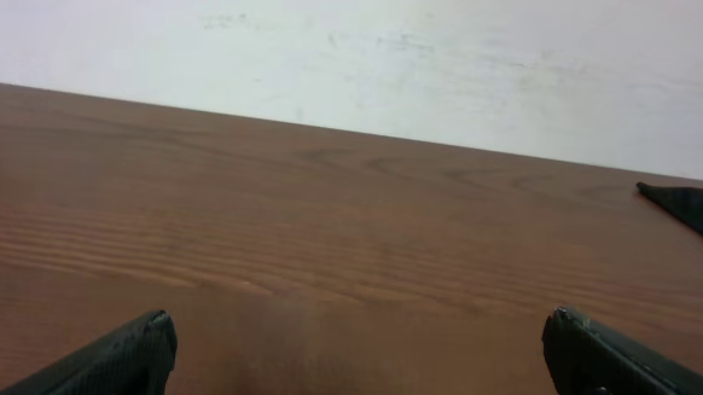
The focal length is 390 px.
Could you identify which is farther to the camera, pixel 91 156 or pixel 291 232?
pixel 91 156

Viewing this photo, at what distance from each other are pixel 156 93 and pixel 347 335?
1.590ft

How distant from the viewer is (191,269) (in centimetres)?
32.7

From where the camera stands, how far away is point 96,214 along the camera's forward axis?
367 mm

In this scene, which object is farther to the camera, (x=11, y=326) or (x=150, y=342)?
(x=11, y=326)

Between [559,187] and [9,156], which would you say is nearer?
[9,156]

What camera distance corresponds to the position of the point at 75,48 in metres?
0.556

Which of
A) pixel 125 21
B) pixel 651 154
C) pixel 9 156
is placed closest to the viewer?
pixel 9 156

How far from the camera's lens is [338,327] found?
0.298 metres

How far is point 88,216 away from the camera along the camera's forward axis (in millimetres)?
364

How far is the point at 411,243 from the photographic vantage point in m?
0.397

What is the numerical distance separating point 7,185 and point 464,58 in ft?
1.820

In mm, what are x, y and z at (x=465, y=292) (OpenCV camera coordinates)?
(102, 85, 348)

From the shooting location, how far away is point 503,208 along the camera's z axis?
48.1 cm

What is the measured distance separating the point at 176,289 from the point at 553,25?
564mm

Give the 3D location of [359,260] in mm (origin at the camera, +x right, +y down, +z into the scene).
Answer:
(8, 58, 366)

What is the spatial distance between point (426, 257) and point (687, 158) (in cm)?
56.1

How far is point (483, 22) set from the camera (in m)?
0.528

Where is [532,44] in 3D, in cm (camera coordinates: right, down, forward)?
(25.6, -21.7, 54.1)

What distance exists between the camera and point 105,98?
0.587 meters

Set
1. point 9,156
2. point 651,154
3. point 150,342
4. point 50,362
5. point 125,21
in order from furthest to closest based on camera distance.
point 651,154, point 125,21, point 9,156, point 50,362, point 150,342

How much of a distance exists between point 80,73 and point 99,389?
0.650m

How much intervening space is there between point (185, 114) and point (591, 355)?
23.60 inches
